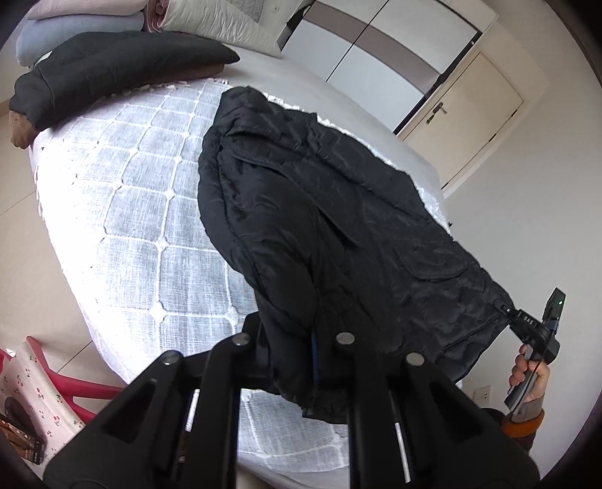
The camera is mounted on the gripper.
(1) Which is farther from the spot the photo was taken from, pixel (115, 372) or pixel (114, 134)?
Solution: pixel (114, 134)
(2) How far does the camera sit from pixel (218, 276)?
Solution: 8.8 in
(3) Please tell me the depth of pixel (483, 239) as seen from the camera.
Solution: 61.0 in
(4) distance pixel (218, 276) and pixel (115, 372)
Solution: 5.6 in
